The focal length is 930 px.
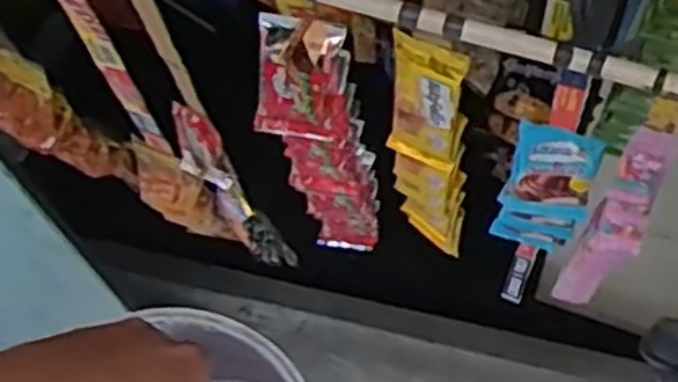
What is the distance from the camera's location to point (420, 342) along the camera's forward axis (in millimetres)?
2386

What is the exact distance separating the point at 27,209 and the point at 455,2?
29.32 inches

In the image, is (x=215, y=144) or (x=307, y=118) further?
(x=215, y=144)

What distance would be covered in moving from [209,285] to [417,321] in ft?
1.775

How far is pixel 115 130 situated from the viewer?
3.830ft

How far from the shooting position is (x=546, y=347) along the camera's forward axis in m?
2.318

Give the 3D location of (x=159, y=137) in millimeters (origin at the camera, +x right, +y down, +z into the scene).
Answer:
(-214, -63, 1145)

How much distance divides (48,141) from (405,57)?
1.804 ft

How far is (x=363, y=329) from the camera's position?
2.375m

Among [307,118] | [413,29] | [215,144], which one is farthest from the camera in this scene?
[215,144]

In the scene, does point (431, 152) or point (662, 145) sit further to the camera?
point (431, 152)

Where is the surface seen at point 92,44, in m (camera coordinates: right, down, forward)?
(-0.239, -0.142, 0.944)

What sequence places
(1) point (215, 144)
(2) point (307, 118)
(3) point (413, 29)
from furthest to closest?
(1) point (215, 144), (2) point (307, 118), (3) point (413, 29)

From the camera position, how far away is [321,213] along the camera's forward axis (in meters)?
1.064

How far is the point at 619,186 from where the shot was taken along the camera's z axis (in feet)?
2.457

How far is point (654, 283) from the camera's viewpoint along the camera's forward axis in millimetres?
2041

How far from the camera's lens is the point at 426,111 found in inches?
30.09

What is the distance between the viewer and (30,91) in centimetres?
107.0

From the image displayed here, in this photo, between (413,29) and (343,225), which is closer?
(413,29)

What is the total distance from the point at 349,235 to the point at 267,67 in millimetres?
405

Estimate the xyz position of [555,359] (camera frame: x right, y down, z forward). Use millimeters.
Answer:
(551, 428, 2307)

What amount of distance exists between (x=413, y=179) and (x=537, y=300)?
145.6 centimetres

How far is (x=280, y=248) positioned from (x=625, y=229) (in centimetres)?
61.8
